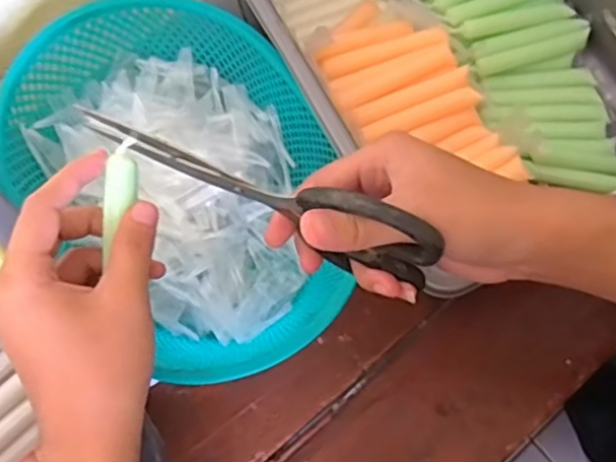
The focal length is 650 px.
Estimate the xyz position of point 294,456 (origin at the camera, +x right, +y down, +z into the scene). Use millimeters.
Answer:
(-9, 171, 490)

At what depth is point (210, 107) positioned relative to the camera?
21.75 inches

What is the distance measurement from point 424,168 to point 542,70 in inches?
13.37

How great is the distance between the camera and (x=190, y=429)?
1.637 feet

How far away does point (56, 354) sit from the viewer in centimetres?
28.9

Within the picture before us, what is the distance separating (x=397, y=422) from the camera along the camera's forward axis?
0.49 m

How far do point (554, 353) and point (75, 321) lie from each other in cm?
37.1

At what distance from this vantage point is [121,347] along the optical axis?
0.30 meters

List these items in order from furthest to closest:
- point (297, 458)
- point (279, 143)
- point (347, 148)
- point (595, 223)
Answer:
point (279, 143)
point (297, 458)
point (347, 148)
point (595, 223)

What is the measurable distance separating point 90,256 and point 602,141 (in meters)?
0.43

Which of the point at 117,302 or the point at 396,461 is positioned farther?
the point at 396,461

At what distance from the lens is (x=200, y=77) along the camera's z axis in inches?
21.87

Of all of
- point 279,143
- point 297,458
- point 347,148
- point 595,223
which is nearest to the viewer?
point 595,223

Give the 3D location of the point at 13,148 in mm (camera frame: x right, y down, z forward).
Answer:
(-217, -60, 499)

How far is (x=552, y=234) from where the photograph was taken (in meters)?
0.29

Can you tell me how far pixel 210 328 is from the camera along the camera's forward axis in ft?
1.63

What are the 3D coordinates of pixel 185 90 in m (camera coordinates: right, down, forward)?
(-0.100, -0.115, 0.545)

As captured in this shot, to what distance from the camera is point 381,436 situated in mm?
488

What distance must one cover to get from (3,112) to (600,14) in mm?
501

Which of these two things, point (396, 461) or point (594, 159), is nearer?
point (396, 461)

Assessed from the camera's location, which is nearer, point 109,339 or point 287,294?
point 109,339

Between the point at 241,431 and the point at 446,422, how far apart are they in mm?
158

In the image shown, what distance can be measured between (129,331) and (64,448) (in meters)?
0.06
